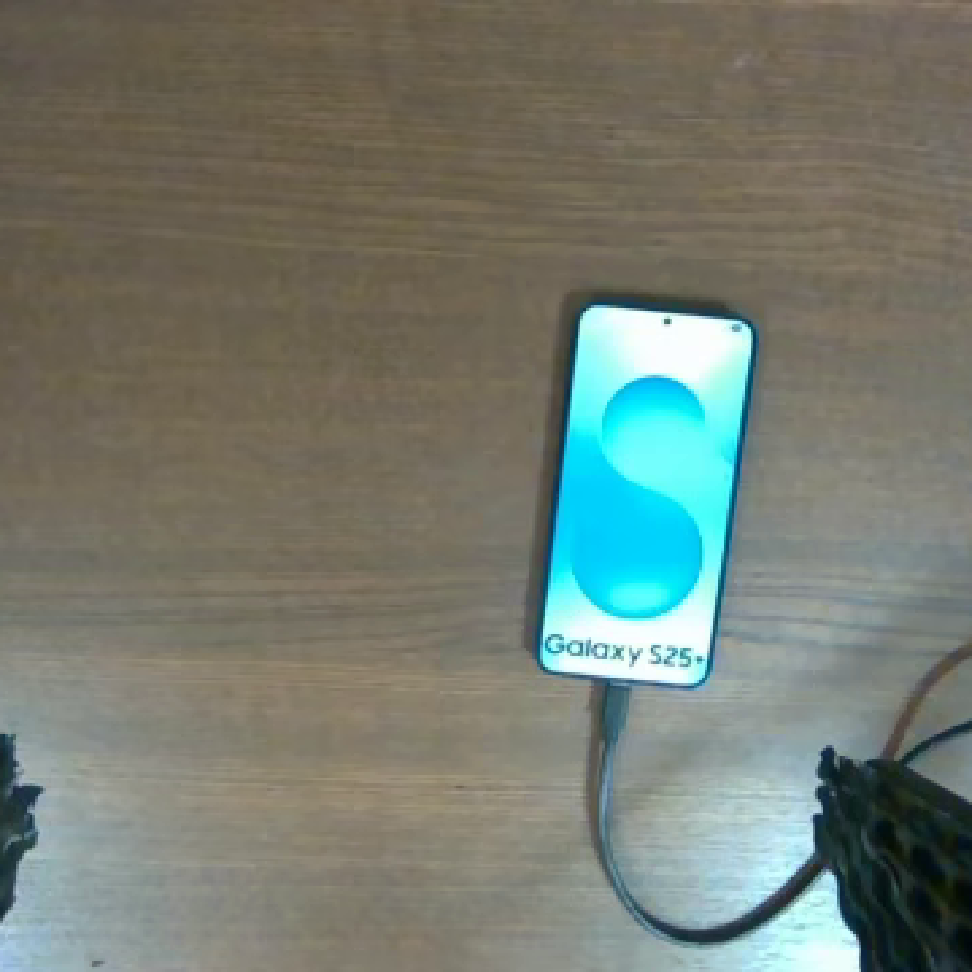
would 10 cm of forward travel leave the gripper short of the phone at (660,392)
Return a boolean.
True

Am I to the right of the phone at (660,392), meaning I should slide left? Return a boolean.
False

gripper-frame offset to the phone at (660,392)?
Right: 9.1 cm, down: 5.3 cm and forward: 27.6 cm

